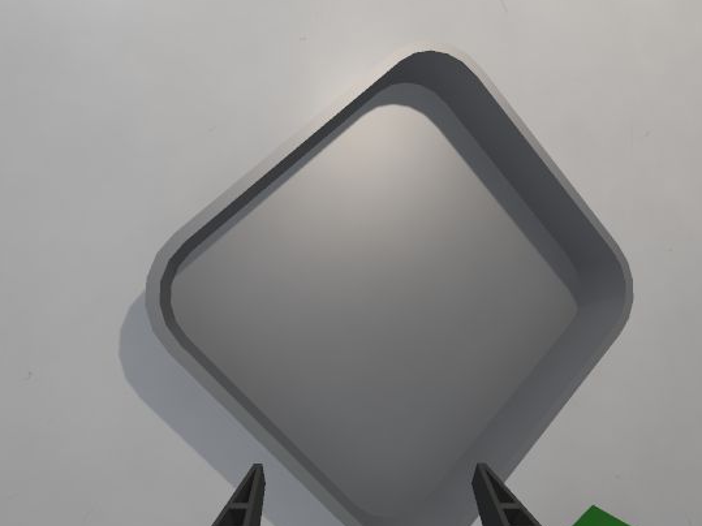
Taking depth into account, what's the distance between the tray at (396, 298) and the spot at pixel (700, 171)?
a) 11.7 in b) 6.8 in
a
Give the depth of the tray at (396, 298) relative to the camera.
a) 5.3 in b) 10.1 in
b
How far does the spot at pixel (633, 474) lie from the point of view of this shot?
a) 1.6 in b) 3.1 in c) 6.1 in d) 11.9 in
d
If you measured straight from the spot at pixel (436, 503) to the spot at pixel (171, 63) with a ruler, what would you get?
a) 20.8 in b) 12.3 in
b
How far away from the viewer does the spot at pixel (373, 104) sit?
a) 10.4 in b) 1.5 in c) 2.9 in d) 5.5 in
a
